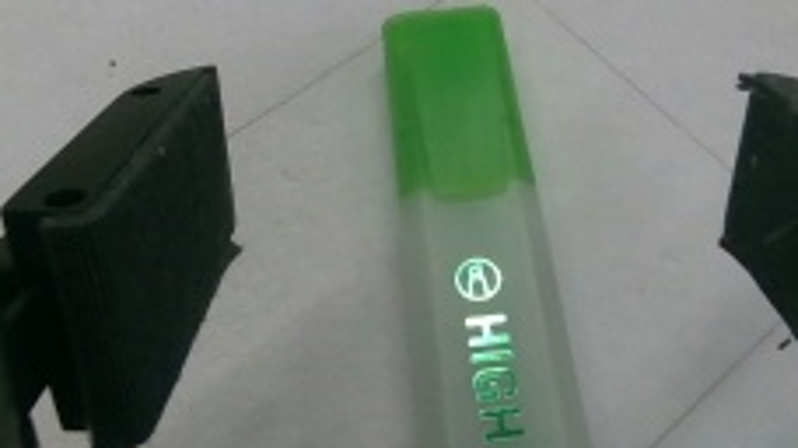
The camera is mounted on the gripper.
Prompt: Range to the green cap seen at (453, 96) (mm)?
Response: 141 mm

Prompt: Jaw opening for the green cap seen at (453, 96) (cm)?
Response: 2.3 cm

